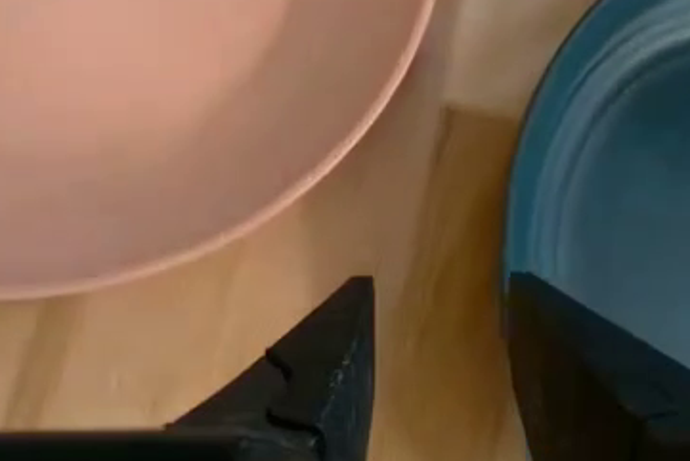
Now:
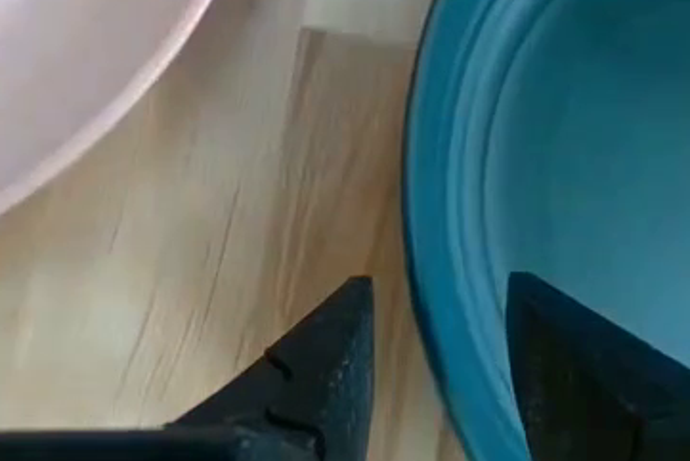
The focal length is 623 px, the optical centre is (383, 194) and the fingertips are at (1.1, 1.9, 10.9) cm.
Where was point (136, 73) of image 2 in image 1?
[331, 150]
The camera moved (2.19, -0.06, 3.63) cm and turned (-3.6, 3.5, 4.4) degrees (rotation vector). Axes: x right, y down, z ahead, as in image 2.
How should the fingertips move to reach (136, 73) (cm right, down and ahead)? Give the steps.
Same point in image 1: (331, 150)
Lens distortion: small
Corrected for the turn = (331, 150) rotated by (3.6, -3.5, -4.4) degrees = (287, 116)
Shift in x = 287 - 136 = 151 px
Pixels from centre = 287 - 383 = -96 px
Depth = (focal length * move right - pixels from centre * move ahead) / shift = (623 * 2.19 - (-96) * 3.63) / 151 = (1364.37 - (-348.48)) / 151 = 1712.85 / 151 = 11.3 cm
Right of the camera = (x - centre x) * depth / focal length = (136 - 383) * 11.3 / 623 = -4.5 cm
Down from the camera = (y - centre y) * depth / focal length = (73 - 194) * 11.3 / 623 = -2.2 cm
From the fingertips = (right, down, depth) - fingertips = (-4.5, -2.2, 11.3) - (1.1, 1.9, 10.9) = (-5.6, -4.1, 0.4) cm
Would the fingertips close on that exact spot? no
